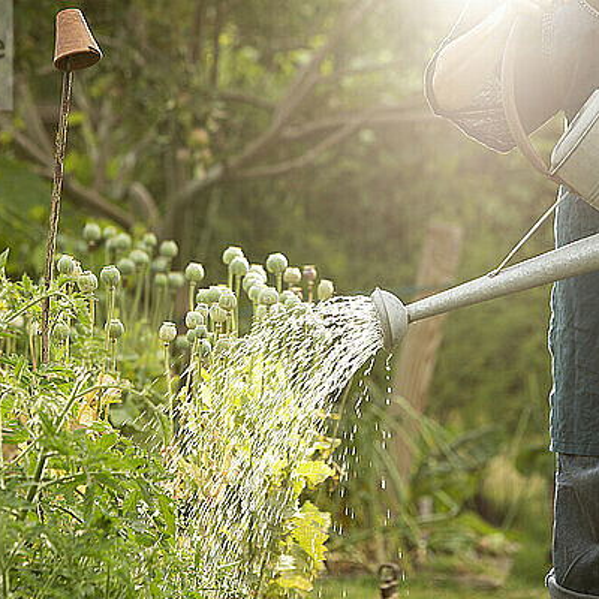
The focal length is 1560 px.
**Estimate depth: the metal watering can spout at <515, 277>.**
2.29 metres.

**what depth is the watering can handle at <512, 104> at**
2.30 metres.

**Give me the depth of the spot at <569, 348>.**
2.61 metres.

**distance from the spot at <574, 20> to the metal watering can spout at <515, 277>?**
0.51 metres.

